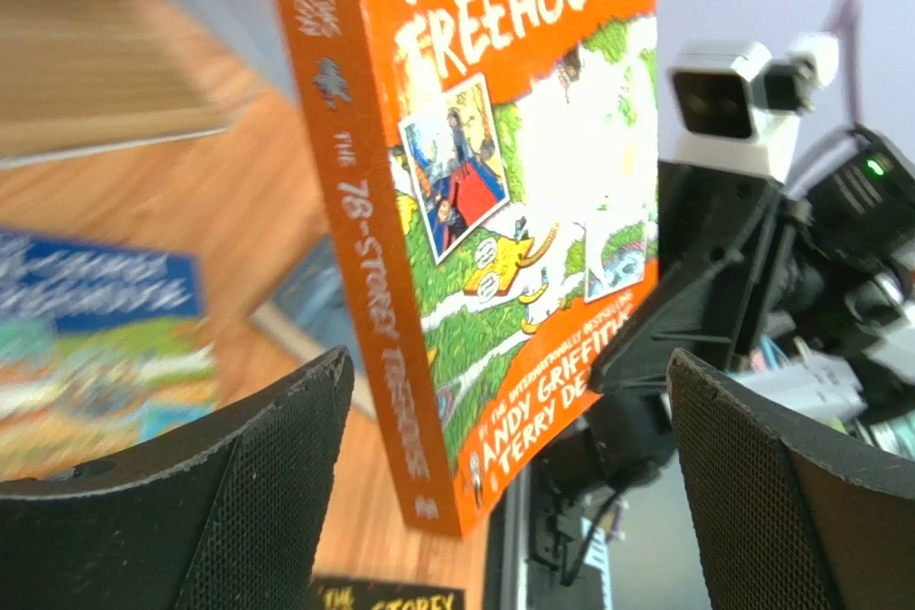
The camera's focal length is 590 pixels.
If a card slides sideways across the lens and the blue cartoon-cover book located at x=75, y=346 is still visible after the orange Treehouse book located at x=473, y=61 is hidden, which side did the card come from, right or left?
right

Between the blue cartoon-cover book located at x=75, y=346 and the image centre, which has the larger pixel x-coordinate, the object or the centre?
the centre

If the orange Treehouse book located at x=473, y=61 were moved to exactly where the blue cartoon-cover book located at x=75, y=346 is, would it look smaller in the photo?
yes

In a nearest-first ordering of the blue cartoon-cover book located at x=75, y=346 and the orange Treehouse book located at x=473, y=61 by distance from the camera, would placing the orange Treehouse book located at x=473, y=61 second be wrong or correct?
wrong

